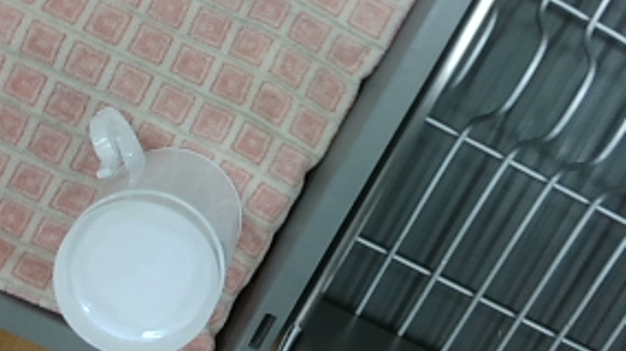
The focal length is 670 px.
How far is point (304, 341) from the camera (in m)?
0.334
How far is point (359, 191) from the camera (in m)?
0.320
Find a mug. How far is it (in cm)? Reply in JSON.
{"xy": [143, 259], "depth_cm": 27.0}
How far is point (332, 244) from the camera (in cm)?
32.9
